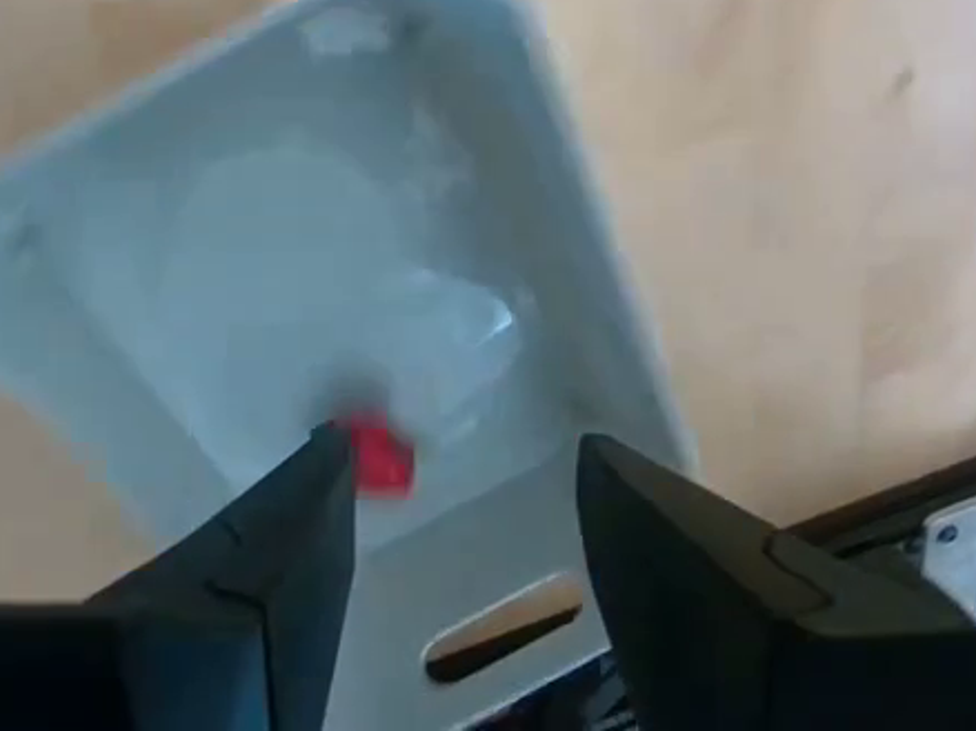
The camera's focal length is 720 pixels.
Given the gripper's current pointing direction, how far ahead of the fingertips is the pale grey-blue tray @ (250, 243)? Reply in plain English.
12.3 centimeters from the fingertips.
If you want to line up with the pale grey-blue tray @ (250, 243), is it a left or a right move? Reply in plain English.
It's left for the pale grey-blue tray @ (250, 243).
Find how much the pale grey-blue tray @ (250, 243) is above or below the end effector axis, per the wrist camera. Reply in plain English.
Offset is 0.4 centimeters up.
